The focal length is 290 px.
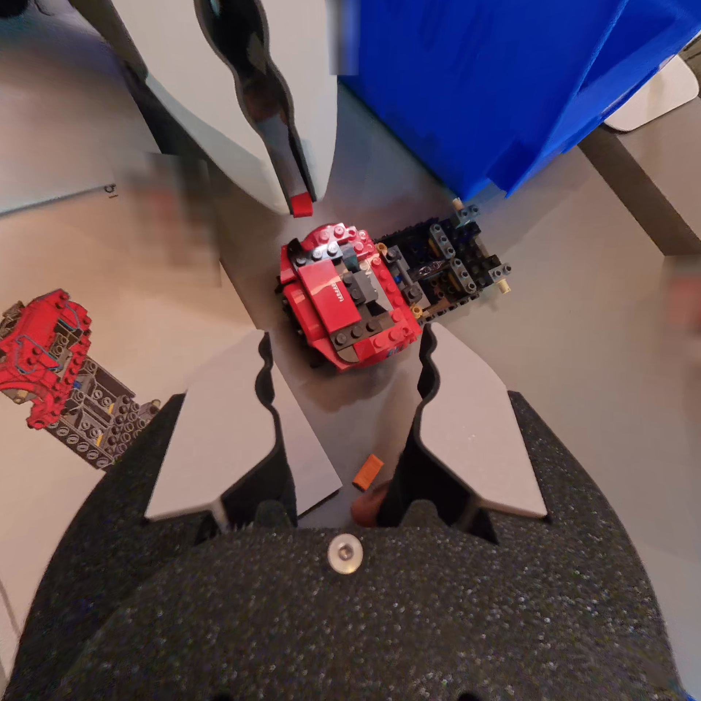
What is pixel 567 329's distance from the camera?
0.622 feet

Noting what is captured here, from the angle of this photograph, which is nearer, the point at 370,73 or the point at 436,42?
the point at 436,42

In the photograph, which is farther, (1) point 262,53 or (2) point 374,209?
(2) point 374,209

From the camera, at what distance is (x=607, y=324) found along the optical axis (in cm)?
19.7

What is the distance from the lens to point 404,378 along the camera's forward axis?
158 millimetres

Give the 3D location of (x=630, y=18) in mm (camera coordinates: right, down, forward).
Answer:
(198, -234, 208)

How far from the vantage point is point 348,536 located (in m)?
0.052

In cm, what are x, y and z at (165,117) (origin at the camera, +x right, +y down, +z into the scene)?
(-10.3, -13.0, 16.4)

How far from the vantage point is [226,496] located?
62 mm

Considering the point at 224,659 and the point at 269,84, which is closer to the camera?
the point at 224,659

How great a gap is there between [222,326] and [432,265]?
119mm

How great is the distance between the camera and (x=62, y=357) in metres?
0.126

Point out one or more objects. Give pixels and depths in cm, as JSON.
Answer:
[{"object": "small red brick", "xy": [302, 205], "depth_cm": 11.8}]

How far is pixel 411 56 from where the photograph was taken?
14.9cm

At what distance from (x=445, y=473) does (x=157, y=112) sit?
228 millimetres

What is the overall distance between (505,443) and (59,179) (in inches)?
8.56

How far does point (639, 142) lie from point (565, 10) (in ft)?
0.796

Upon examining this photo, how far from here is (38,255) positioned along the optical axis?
0.133 meters
